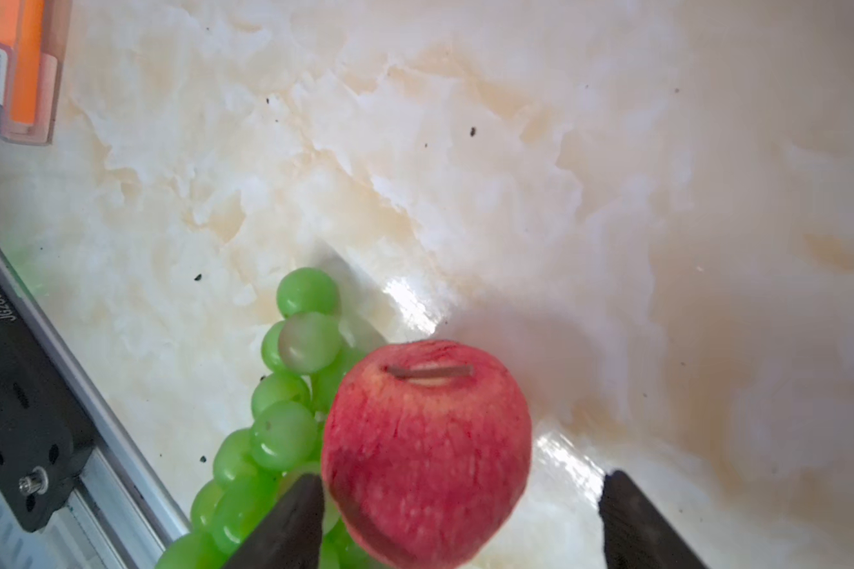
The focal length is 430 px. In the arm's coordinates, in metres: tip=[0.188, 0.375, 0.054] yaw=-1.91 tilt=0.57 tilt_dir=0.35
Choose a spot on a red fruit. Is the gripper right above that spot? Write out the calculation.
Red fruit: pixel (425, 460)
Going straight down, the gripper lands at: (452, 497)
Error right in the picture ~ -0.004 m
Error up in the picture ~ 0.009 m
Picture right, in the arm's axes = (cos(yaw), sin(yaw)) = (cos(-1.91), sin(-1.91)) = (-0.333, -0.943)
Picture up, in the arm's axes = (-sin(yaw), cos(yaw)) = (0.943, -0.333)
Move = error right * picture right + error up * picture up = -0.004 * (-0.333, -0.943) + 0.009 * (0.943, -0.333) = (0.010, 0.001) m
New position = tip + move = (0.188, 0.375) + (0.010, 0.001) = (0.198, 0.376) m
Distance to move = sqrt(0.010**2 + 0.001**2) = 0.010 m
Lined up (within 0.02 m)? 0.010 < 0.02, so yes
